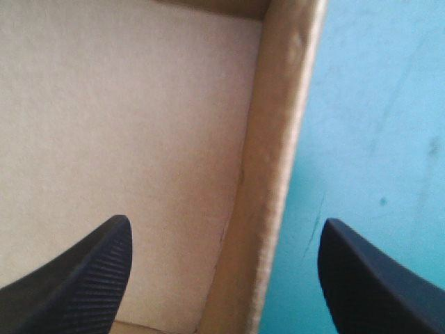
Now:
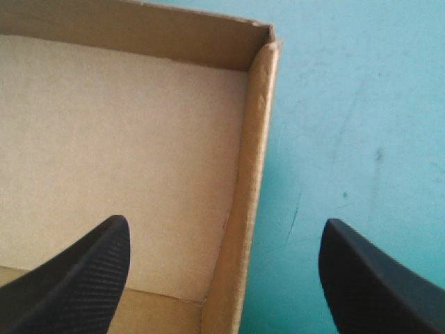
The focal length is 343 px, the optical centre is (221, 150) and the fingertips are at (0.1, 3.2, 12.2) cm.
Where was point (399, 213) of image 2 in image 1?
out of view
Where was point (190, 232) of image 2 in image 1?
[177, 245]
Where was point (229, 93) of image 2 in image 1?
[234, 52]
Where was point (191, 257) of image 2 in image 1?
[178, 278]
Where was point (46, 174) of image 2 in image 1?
out of view
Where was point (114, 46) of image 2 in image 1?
out of view
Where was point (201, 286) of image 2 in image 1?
[190, 316]
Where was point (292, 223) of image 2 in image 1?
[310, 237]
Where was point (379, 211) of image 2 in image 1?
[425, 224]
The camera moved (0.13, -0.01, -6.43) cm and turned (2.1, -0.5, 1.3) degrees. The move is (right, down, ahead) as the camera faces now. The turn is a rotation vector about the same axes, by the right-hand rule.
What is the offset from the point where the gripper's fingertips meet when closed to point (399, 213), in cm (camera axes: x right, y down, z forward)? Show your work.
Match in image 1: out of view, so can't triangulate
Depth by eye ≈ 24.9 cm
Right of the camera = (x - centre x) * depth / focal length = (399 - 221) * 24.9 / 343 = 12.9 cm
Down from the camera = (y - centre y) * depth / focal length = (213 - 150) * 24.9 / 343 = 4.6 cm
Offset = (right, down, depth) - fingertips = (12.9, 4.6, 24.9) - (0.1, 3.2, 12.2) = (12.8, 1.4, 12.7) cm
If I closed now, would that point be between the fingertips? no
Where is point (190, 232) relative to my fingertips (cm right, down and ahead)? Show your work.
Match in image 1: (177, 245)
Lens distortion: small
Corrected for the turn = (177, 245) rotated by (-2.1, 0.5, -1.3) degrees = (182, 260)
Shift in y = 260 - 232 = 28 px
Pixels from centre = 260 - 150 = 110 px
Depth = (focal length * move down - pixels from centre * move ahead) / shift = (343 * (-0.01) - 110 * (-6.43)) / 28 = (-3.43 - (-707.3)) / 28 = 703.87 / 28 = 25.1 cm
Right of the camera = (x - centre x) * depth / focal length = (190 - 221) * 25.1 / 343 = -2.3 cm
Down from the camera = (y - centre y) * depth / focal length = (232 - 150) * 25.1 / 343 = 6.0 cm
Offset = (right, down, depth) - fingertips = (-2.3, 6.0, 25.1) - (0.1, 3.2, 12.2) = (-2.4, 2.8, 12.9) cm
If I closed now, would that point be between the fingertips? no
